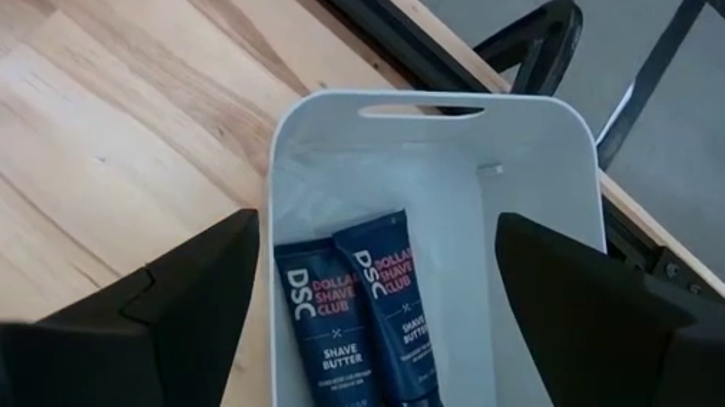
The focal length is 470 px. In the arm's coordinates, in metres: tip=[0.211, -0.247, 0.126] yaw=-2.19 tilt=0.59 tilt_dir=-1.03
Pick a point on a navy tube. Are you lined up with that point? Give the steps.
Navy tube: at (315, 275)
Where the gripper would land: (287, 233)
Gap right in the picture ≈ 0.014 m
Gap up in the picture ≈ -0.021 m
Picture right, in the arm's axes = (cos(yaw), sin(yaw)) = (cos(-2.19), sin(-2.19)) = (-0.580, -0.814)
Picture up, in the arm's axes = (-sin(yaw), cos(yaw)) = (0.814, -0.580)
Move = gap right · picture right + gap up · picture up = 0.014 · (-0.580, -0.814) + (-0.021) · (0.814, -0.580) = (-0.025, 0.001) m
Goal = tip + move = (0.211, -0.247) + (-0.025, 0.001) = (0.186, -0.246) m
Distance to move = √((-0.025)² + 0.001²) = 0.025 m
Lined up (within 0.02 m)? 0.025 ≥ 0.02, so no
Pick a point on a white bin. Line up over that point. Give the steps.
White bin: at (364, 164)
Where the gripper would land: (287, 233)
Gap right in the picture ≈ 0.041 m
Gap up in the picture ≈ 0.037 m
Picture right, in the arm's axes = (cos(yaw), sin(yaw)) = (cos(-2.19), sin(-2.19)) = (-0.580, -0.814)
Picture up, in the arm's axes = (-sin(yaw), cos(yaw)) = (0.814, -0.580)
Move = gap right · picture right + gap up · picture up = 0.041 · (-0.580, -0.814) + 0.037 · (0.814, -0.580) = (0.006, -0.055) m
Goal = tip + move = (0.211, -0.247) + (0.006, -0.055) = (0.217, -0.302) m
Distance to move = √(0.006² + (-0.055)²) = 0.055 m
Lined up before the move (within 0.02 m)? 0.055 ≥ 0.02, so no
